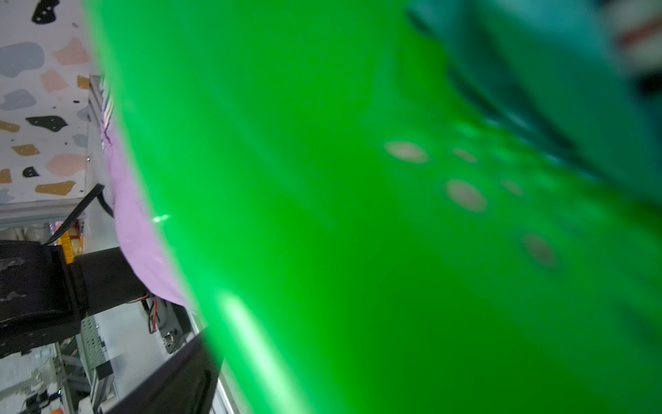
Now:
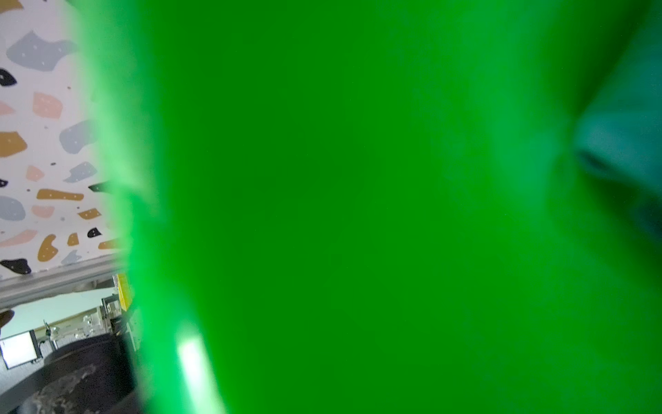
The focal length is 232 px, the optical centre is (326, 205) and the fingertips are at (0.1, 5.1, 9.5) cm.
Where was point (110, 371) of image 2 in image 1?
[37, 266]
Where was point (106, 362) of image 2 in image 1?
[34, 259]
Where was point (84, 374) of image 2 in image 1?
[11, 263]
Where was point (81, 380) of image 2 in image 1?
[8, 267]
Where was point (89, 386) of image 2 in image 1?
[16, 273]
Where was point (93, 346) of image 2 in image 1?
[22, 244]
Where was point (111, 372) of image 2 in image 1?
[39, 266]
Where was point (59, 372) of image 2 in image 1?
out of view
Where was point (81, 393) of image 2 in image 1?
[6, 277]
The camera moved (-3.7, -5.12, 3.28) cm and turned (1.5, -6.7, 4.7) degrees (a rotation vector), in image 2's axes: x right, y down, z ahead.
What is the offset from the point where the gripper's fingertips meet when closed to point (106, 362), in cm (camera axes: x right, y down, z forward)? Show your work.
In image 1: (34, 259)
Lens distortion: small, but non-square pixels can throw off triangulation
Depth by eye ≈ 20.9 cm
Right of the camera ≈ -19.9 cm
Down from the camera ≈ 13.2 cm
Offset = (right, down, depth) - fingertips = (-19.9, 13.2, 20.9) - (0.1, 5.1, 9.5) = (-20.0, 8.1, 11.4) cm
Would closing now pinch that exact spot? no
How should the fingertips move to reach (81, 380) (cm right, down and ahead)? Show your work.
In image 1: (8, 267)
Lens distortion: small, but non-square pixels can throw off triangulation
Depth by eye ≈ 18.8 cm
Right of the camera ≈ -19.9 cm
Down from the camera ≈ 13.2 cm
Offset = (right, down, depth) - fingertips = (-19.9, 13.2, 18.8) - (0.1, 5.1, 9.5) = (-20.0, 8.1, 9.3) cm
Would closing now pinch that exact spot? no
